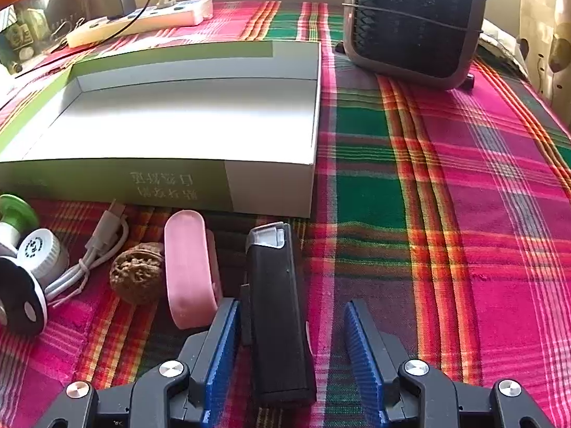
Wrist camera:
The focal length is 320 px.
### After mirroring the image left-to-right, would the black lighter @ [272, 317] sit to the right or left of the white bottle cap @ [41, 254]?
left

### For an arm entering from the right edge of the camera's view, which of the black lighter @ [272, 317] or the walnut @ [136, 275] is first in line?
the black lighter

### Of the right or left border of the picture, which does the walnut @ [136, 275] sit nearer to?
left

